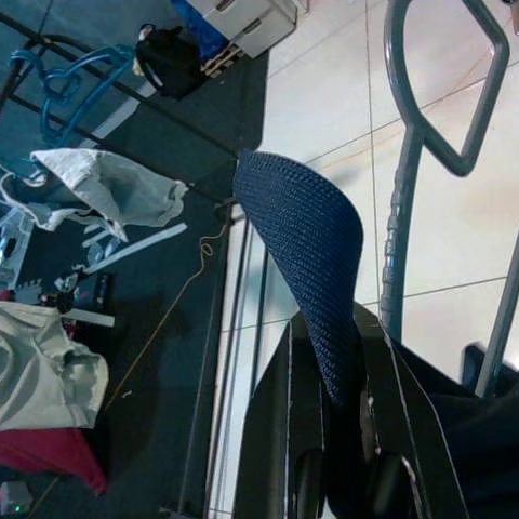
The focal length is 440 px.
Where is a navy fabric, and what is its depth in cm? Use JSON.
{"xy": [307, 222], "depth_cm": 6.9}
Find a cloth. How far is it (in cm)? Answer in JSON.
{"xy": [93, 186], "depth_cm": 80.5}
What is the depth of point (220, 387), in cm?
129.3
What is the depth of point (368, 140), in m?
1.26
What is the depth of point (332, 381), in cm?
7.1
